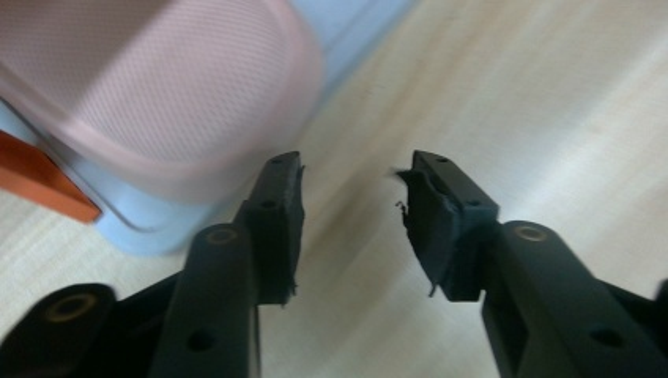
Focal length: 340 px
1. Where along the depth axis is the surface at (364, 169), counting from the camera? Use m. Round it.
about 0.14 meters
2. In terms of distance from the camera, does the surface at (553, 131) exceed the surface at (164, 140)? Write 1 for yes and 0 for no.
1
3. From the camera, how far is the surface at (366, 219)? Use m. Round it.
about 0.14 meters
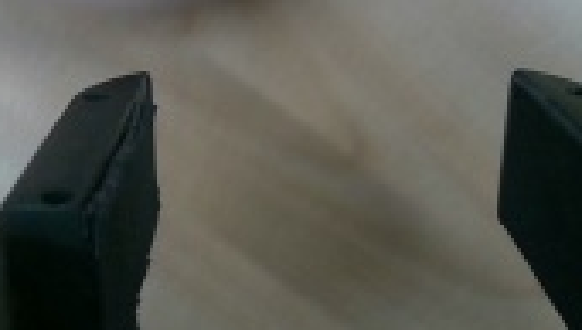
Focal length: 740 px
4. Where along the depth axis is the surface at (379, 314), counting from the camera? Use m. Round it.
about 0.13 meters
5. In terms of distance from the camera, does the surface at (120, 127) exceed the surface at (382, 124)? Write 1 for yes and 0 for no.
0
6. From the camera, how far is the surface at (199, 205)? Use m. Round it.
about 0.13 meters
